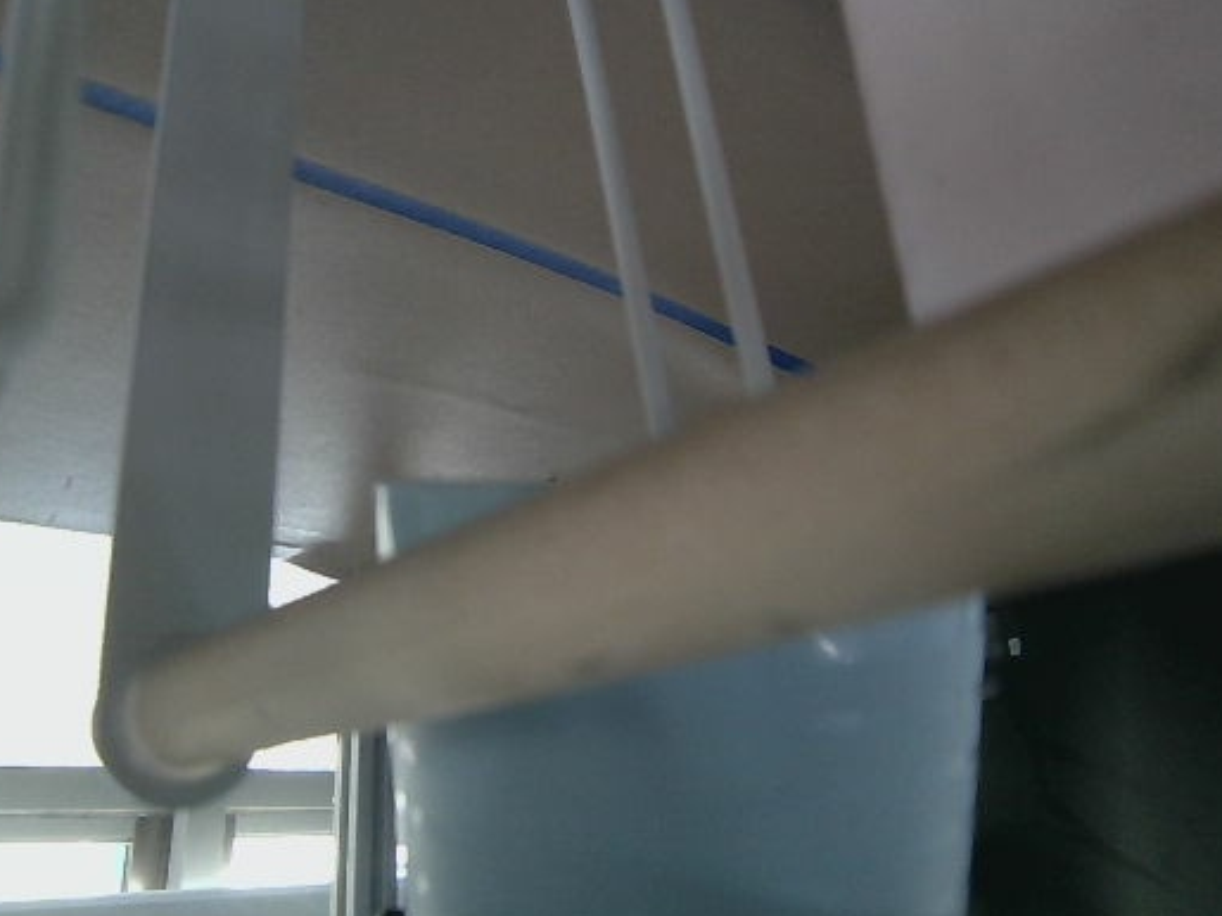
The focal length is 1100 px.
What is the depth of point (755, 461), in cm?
6.1
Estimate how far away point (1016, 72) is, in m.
0.113
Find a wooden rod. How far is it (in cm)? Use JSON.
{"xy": [765, 551], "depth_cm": 6.1}
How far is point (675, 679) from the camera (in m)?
0.101
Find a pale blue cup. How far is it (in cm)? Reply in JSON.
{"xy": [679, 741], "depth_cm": 10.3}
